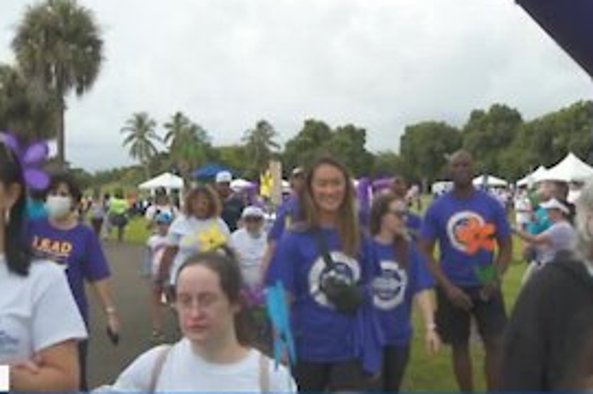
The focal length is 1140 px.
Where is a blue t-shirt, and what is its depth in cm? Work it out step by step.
Position in the image: (311, 300)
Edge pixels: (307, 230), (331, 362)
Apparent size = sqrt((331 - 307)**2 + (362 - 230)**2) = 134 px
Physical size ~ 58.2 cm
Distance from the camera = focal length * physical size / apparent size = 1140 * 58.2 / 134 = 495.1 cm
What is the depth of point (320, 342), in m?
4.955
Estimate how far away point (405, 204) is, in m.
4.892
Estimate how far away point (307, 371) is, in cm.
493.6
